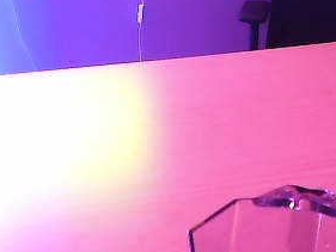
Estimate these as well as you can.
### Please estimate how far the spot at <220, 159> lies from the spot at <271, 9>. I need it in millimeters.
Approximately 1409 mm.

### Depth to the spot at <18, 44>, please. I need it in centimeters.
About 184.5 cm.

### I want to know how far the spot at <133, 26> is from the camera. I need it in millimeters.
Around 1927 mm.

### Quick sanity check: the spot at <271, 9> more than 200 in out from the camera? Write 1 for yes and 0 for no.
0

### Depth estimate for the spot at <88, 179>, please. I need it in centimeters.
Close to 46.1 cm.

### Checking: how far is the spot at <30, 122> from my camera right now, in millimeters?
It's about 574 mm away.

